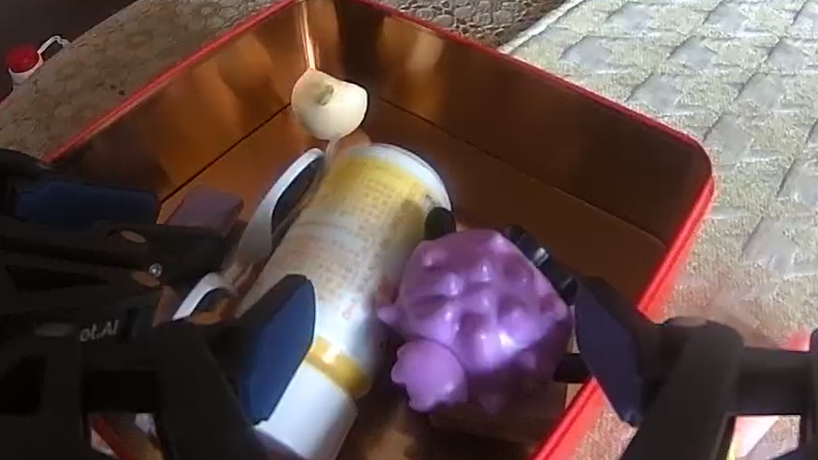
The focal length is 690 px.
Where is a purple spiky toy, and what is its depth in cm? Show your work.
Position in the image: (485, 327)
Edge pixels: (391, 376), (540, 274)
Apparent size = √((540 - 391)² + (376 - 274)²) = 181 px
True size ≈ 4.7 cm
Depth = focal length × true size / apparent size = 690 × 4.7 / 181 = 17.9 cm
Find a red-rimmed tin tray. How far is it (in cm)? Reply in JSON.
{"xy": [613, 190], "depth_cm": 24.8}
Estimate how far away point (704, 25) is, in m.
0.38
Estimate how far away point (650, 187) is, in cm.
23.4
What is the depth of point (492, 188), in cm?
27.3
